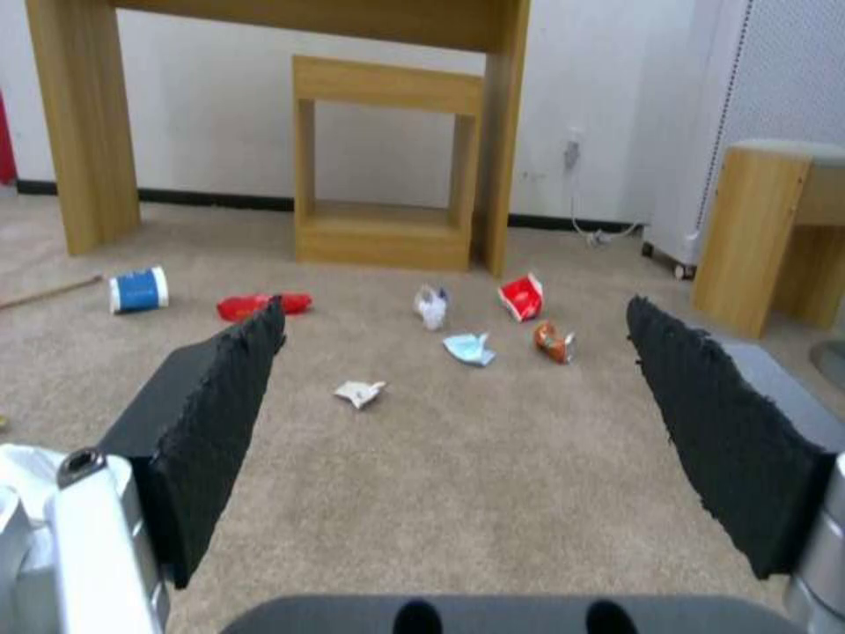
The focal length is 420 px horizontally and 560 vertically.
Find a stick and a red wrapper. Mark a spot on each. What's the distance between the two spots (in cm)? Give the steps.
Stick: pixel (98, 278), depth ~ 112.6 cm
Red wrapper: pixel (520, 296), depth ~ 119.8 cm
Offset in the image plane ~ 115.7 cm
Depth offset = 119.8 - 112.6 = 7.2 cm
Straight-line distance = sqrt(offset in the image plane**2 + depth offset**2) = sqrt(115.7**2 + 7.2**2) = 115.9 cm
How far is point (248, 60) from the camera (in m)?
1.73
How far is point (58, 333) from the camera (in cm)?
89.5
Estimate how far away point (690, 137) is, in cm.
156.0
